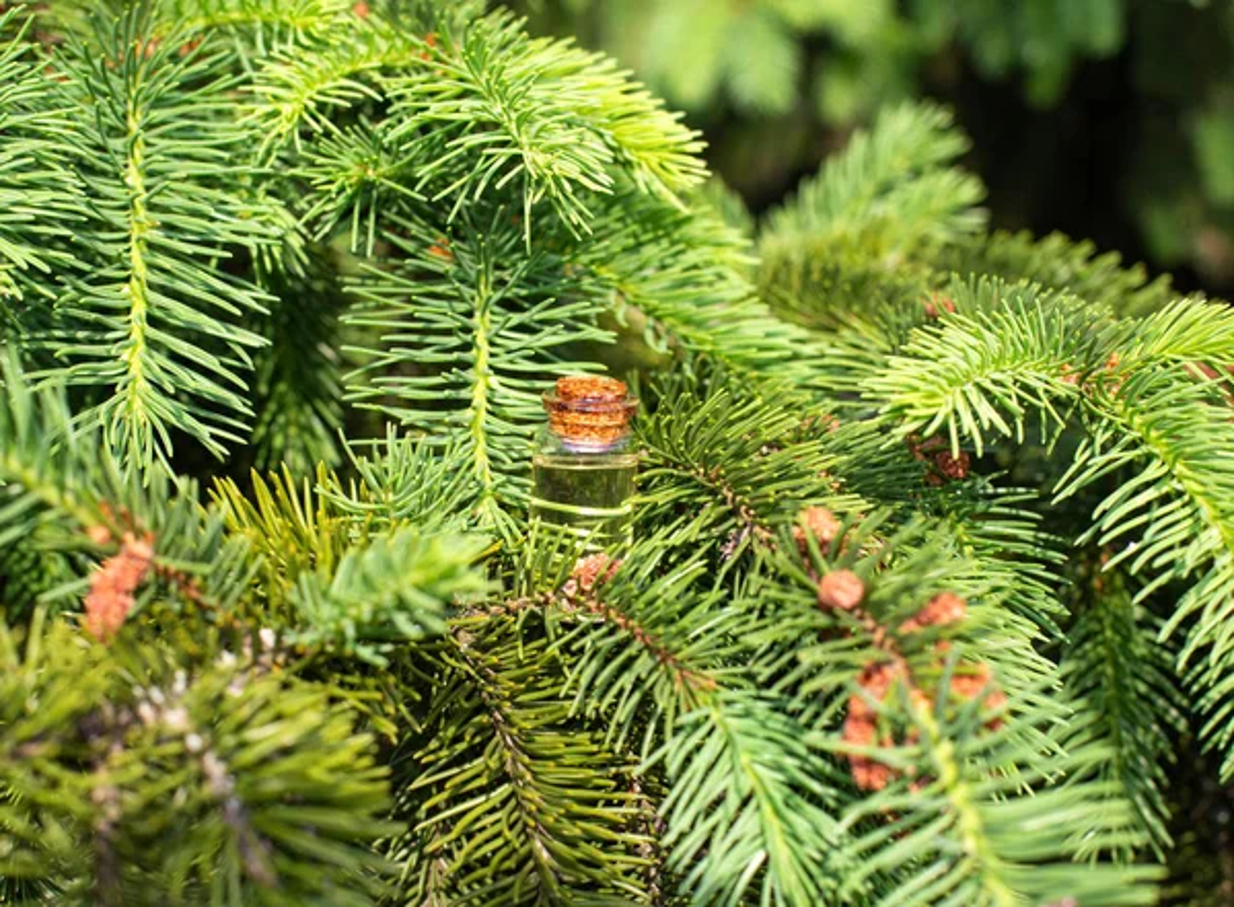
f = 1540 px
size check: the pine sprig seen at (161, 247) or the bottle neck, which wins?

pine sprig

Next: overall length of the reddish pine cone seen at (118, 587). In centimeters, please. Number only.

2.1

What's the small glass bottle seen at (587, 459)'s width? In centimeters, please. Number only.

2.2

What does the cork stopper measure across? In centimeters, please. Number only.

1.6

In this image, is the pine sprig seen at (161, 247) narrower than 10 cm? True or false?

true

